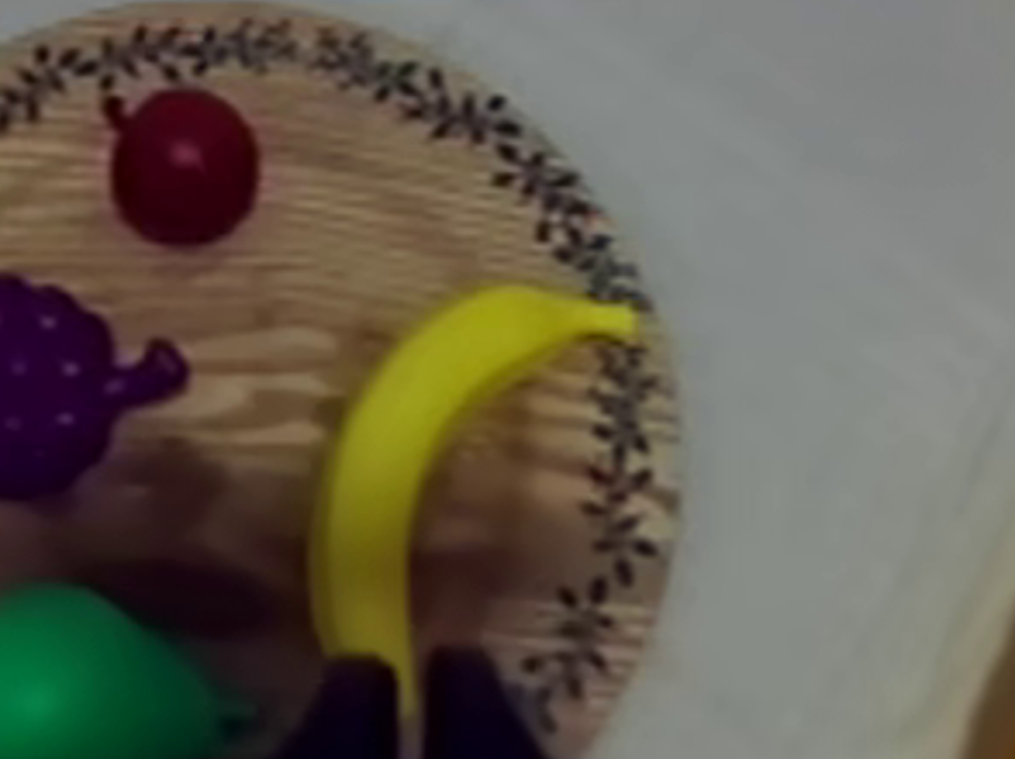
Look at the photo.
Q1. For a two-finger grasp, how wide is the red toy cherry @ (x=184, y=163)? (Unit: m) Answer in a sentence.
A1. I'd estimate 0.04 m.

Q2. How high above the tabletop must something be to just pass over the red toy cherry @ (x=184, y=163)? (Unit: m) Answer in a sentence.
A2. It reaches 0.04 m.

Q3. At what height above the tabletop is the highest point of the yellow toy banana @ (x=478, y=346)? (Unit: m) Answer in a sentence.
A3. Its top is 0.04 m up.

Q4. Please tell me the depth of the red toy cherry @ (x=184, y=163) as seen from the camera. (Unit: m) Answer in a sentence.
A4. Its depth is about 0.39 m.

